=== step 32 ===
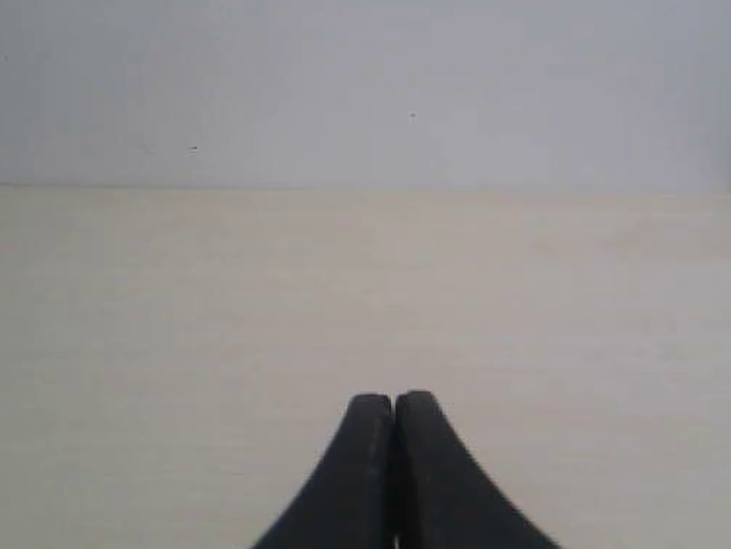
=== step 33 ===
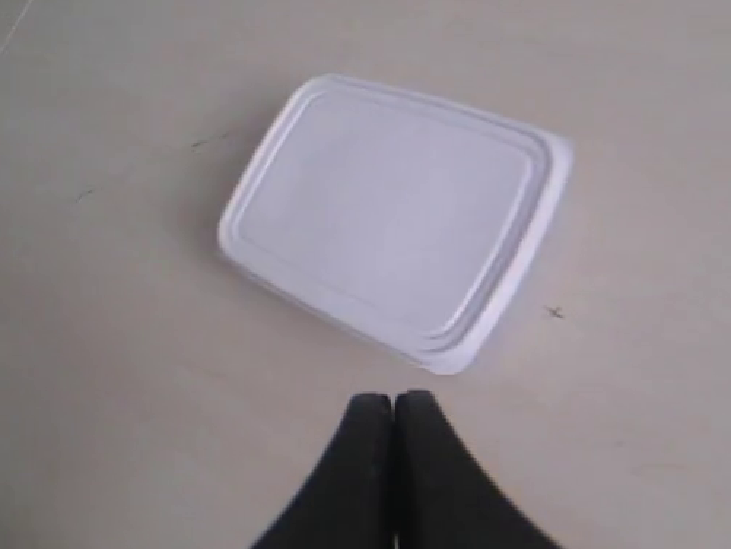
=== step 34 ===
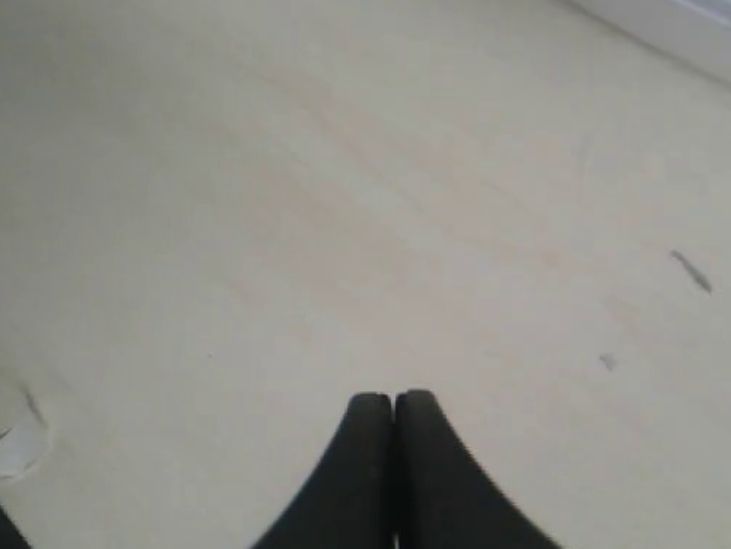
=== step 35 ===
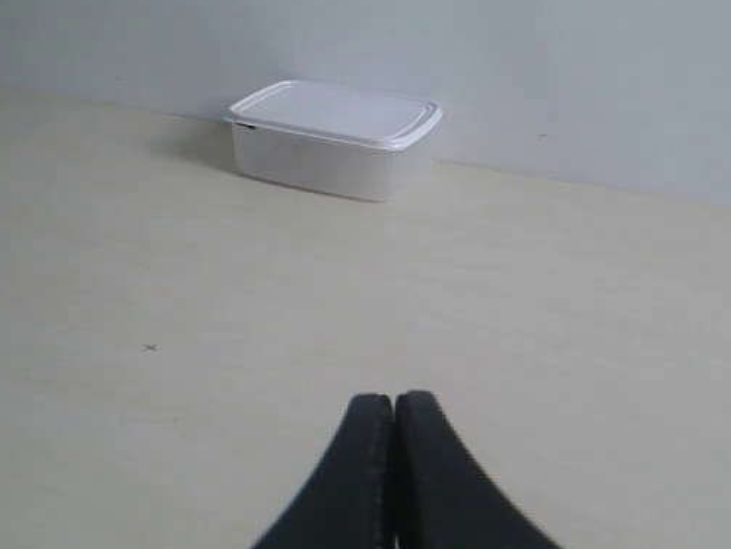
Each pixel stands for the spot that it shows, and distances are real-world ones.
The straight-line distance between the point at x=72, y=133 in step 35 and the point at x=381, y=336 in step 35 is 475 mm.
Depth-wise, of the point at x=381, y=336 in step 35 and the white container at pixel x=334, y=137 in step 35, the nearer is the point at x=381, y=336 in step 35.
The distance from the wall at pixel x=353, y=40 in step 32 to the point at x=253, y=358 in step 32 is 316 mm.
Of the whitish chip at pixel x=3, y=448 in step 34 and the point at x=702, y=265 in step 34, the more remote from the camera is the whitish chip at pixel x=3, y=448 in step 34.
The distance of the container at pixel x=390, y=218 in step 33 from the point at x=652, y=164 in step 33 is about 148 mm.
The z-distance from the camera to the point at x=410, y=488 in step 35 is 91 mm.
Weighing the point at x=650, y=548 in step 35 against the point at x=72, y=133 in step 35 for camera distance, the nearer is the point at x=650, y=548 in step 35.
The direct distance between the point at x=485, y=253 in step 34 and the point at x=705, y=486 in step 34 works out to 89 mm.
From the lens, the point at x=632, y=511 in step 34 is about 202 mm away.
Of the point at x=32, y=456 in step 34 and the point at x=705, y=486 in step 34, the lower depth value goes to the point at x=705, y=486 in step 34.
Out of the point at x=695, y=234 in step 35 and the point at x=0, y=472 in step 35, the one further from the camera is the point at x=695, y=234 in step 35.
